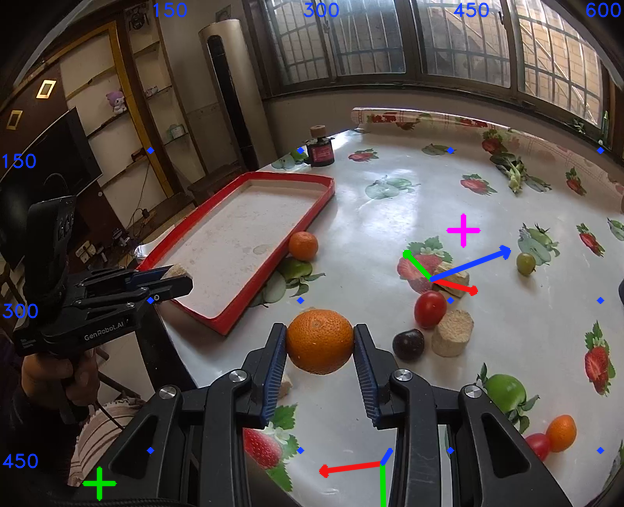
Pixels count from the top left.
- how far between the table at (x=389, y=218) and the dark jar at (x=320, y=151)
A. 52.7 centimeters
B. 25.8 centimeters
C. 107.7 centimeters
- B
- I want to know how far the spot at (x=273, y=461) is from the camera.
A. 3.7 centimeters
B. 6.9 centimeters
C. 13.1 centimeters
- C
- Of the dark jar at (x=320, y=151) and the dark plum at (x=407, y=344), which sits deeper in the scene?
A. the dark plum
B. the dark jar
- B
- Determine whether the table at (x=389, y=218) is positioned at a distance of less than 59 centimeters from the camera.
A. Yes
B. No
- A
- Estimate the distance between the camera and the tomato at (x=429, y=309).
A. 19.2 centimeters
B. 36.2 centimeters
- A
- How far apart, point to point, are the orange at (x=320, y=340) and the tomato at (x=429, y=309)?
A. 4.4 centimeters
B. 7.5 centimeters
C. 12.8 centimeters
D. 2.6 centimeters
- C
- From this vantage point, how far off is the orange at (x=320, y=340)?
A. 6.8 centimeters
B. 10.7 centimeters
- B
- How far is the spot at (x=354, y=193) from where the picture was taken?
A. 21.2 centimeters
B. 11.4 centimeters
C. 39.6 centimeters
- C
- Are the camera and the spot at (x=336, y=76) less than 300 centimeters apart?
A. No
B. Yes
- B
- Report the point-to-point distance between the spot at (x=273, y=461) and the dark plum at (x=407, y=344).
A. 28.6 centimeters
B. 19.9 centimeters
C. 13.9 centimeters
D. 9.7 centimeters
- C
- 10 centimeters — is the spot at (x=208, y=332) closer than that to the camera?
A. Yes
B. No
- B
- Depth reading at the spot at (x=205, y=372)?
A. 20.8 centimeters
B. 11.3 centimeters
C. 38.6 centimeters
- A
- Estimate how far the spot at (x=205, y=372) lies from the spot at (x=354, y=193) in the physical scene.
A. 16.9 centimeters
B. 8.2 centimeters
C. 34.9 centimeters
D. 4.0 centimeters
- C
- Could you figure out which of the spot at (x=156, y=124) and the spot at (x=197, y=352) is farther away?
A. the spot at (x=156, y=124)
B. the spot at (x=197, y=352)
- A
